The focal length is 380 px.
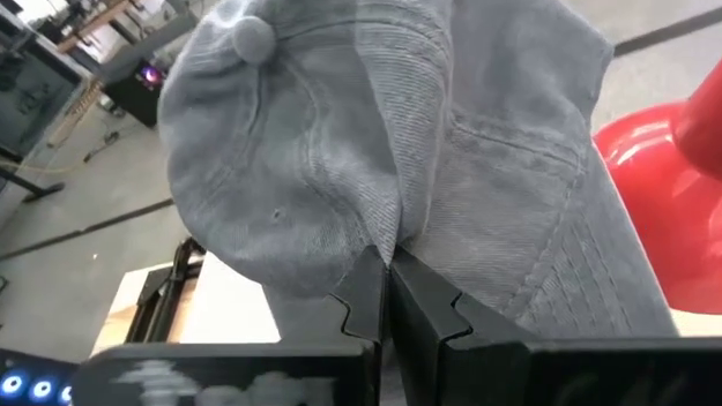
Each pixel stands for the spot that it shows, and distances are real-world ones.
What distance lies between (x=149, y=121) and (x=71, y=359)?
2087 millimetres

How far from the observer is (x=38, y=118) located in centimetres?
426.5

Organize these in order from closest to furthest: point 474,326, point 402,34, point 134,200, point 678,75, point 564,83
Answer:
point 474,326
point 402,34
point 564,83
point 678,75
point 134,200

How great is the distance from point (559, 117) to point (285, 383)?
122mm

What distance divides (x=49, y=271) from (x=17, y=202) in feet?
6.071

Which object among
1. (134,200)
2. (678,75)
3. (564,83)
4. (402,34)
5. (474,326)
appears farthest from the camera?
(134,200)

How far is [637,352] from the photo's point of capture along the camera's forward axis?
0.112 feet

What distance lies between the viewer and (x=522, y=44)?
124mm

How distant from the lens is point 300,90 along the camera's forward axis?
124 millimetres

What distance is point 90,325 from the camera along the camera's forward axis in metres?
2.298

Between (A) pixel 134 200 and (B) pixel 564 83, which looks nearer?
(B) pixel 564 83

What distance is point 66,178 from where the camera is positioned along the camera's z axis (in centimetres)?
389.3

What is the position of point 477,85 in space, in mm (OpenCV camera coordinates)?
(38, -38, 121)

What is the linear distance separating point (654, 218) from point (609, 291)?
90 millimetres

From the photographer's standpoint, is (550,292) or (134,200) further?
(134,200)

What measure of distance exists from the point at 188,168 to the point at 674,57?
189.2cm

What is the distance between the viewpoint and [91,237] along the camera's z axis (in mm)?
2916

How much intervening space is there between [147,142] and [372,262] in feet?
12.664

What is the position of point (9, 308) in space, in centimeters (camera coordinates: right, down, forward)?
(-279.0, 84.0, 294.4)

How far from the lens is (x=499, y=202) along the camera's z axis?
0.120 metres

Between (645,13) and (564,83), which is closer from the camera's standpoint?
(564,83)

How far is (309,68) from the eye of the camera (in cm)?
12.2

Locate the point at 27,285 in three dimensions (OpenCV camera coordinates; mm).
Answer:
(-2732, 676, 3029)
